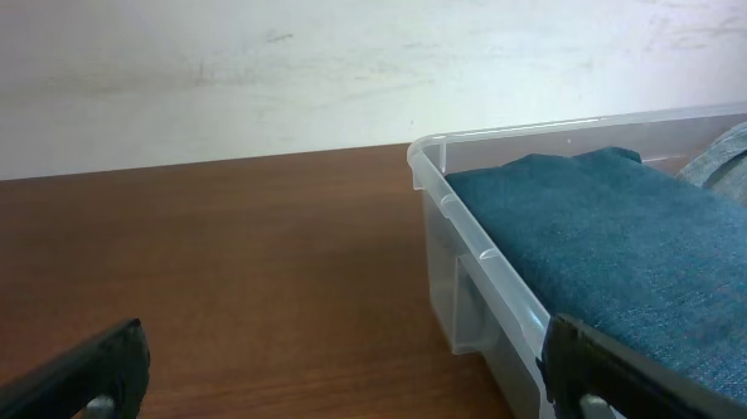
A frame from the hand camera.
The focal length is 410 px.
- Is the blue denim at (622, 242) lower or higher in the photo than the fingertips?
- Higher.
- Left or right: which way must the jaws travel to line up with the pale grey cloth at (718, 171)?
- Right.
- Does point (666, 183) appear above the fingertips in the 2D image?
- Yes.
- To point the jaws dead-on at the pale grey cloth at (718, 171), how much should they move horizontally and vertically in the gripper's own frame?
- Right by 26.3 cm and down by 4.0 cm.
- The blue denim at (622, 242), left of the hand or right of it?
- Right.
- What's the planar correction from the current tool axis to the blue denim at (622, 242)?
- Right by 14.0 cm and down by 4.1 cm.
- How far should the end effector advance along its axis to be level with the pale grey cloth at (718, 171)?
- 19.5 cm.
